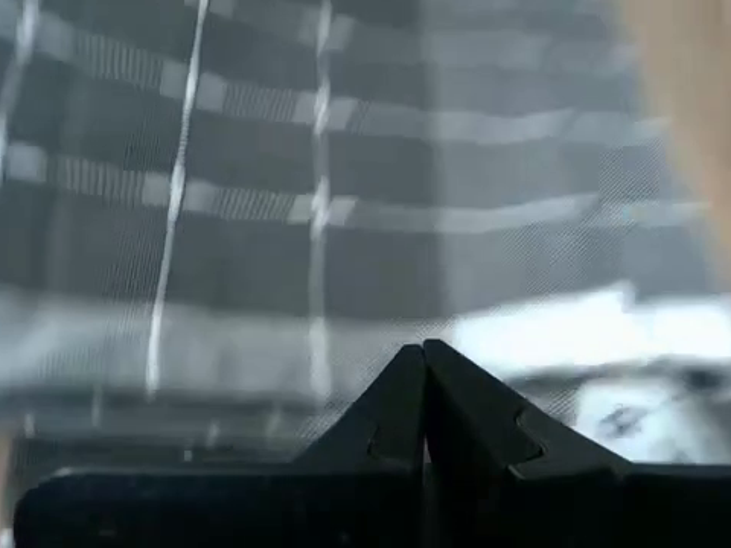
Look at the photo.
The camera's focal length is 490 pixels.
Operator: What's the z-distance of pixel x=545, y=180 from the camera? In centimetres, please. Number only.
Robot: 18.1
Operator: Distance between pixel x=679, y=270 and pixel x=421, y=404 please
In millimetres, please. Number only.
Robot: 151
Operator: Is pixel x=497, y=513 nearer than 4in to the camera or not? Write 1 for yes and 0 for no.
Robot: 1
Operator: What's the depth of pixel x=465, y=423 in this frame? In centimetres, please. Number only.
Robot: 7.1
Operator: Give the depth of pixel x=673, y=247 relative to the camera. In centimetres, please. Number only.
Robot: 18.1
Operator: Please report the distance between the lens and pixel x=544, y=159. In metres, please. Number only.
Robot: 0.185
